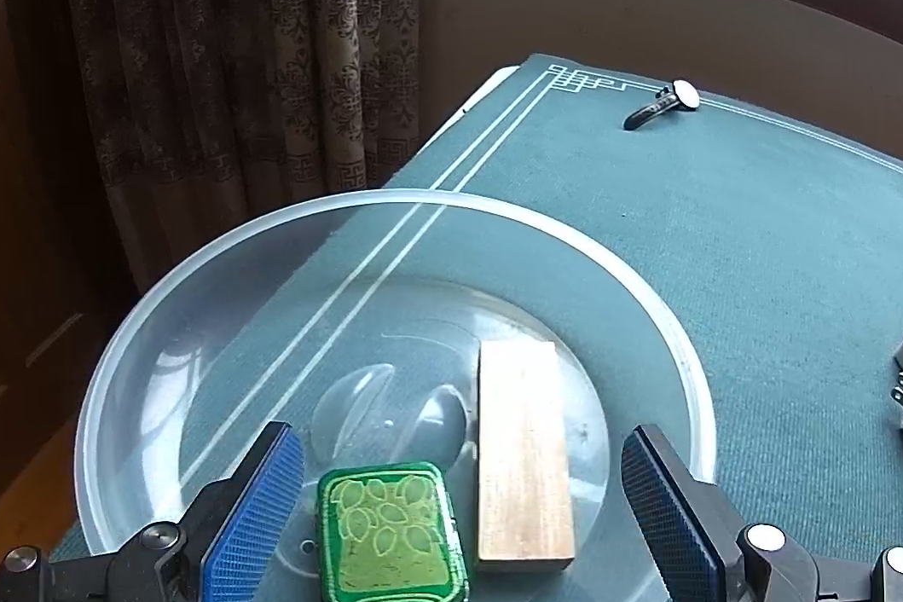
**Question:** the move from the green keychain tag at (x=394, y=575) to the jumbled wooden block at (x=522, y=443) in camera left/right, up/down, forward/back? I need it in mm. Roughly is fine. Use signs: + is right and up and forward.
**Answer:** 39, 26, 43

**Question:** Would the jumbled wooden block at (x=522, y=443) be too wide to fit between fingers spread 70 millimeters apart? Write 1 for yes and 0 for no.
**Answer:** 0

